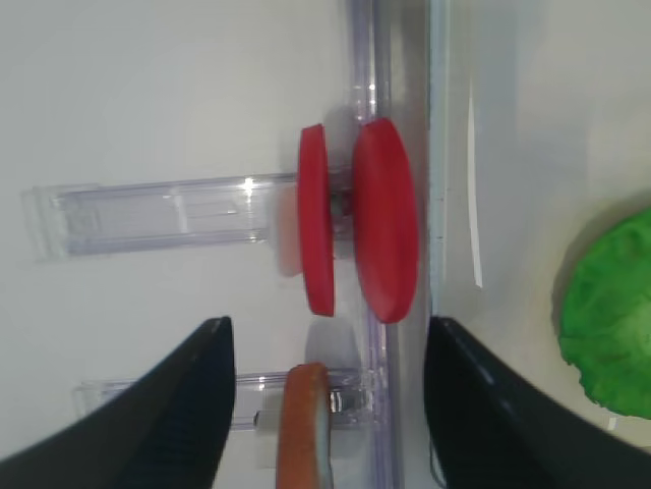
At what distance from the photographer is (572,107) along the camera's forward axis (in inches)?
9.39

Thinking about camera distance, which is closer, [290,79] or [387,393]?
[290,79]

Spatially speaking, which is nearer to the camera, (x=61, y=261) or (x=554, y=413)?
(x=554, y=413)

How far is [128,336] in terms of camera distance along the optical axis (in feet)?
0.920

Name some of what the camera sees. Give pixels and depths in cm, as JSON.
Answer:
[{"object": "cheese", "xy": [303, 429], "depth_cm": 20.5}]

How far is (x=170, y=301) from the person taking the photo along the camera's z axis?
27.4 cm

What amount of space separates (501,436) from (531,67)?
20.4cm

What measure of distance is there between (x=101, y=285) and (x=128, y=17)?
13.8cm

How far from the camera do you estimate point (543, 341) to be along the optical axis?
274 mm

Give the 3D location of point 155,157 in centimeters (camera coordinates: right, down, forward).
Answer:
(-8.7, -3.3, 25.2)

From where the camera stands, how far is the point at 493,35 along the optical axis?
232mm

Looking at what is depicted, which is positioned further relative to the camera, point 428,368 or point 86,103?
point 86,103

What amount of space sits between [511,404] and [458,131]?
0.184 m

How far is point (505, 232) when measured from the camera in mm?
258

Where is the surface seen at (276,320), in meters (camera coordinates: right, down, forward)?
(-0.028, 0.054, 0.276)

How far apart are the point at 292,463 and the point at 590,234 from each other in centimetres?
18.2

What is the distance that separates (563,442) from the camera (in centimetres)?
6.8

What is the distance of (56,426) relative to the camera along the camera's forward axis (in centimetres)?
29.9
